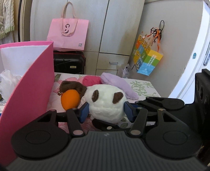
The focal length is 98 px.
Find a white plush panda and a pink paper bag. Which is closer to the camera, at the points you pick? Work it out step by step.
White plush panda: pixel (105, 103), depth ~ 14.0 cm
Pink paper bag: pixel (68, 34), depth ~ 64.7 cm
Compare the depths: 14.0 < 64.7
Closer: white plush panda
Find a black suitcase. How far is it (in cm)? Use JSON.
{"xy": [68, 64], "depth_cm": 68.7}
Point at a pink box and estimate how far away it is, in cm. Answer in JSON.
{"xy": [30, 92], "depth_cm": 10.0}
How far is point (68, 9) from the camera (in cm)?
61.6
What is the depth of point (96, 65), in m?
1.012
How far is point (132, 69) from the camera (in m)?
0.981
